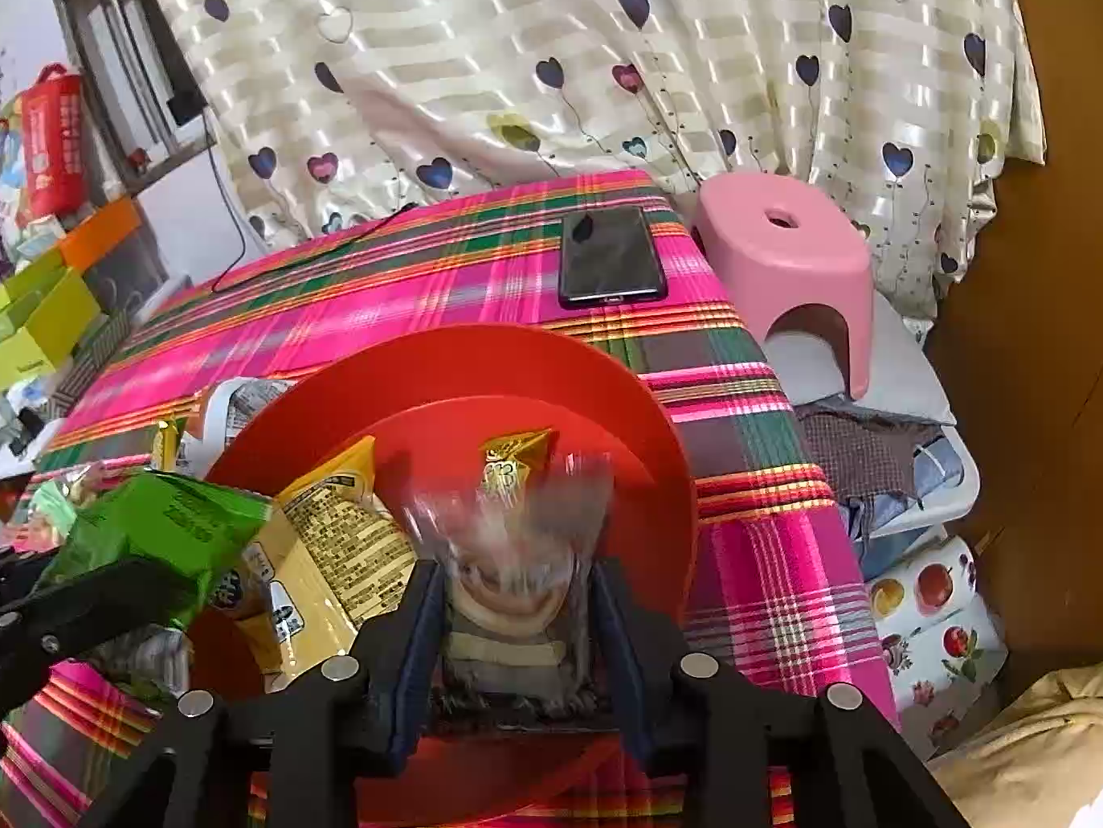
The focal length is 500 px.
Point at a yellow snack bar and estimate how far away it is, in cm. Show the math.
Position in the image: (514, 457)
Edge pixels: (483, 462), (545, 463)
Size in pixels = sqrt((545 - 483)**2 + (463 - 462)**2) = 62 px
Physical size ~ 2.8 cm
Distance = focal length * physical size / size in pixels = 500 * 2.8 / 62 = 22.6 cm
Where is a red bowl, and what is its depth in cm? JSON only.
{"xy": [434, 392], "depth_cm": 26.9}
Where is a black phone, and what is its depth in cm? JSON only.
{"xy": [607, 247], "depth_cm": 36.6}
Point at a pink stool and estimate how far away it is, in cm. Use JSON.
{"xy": [782, 251], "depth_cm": 42.7}
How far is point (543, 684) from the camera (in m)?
0.099
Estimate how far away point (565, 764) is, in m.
0.102
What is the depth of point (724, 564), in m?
0.182
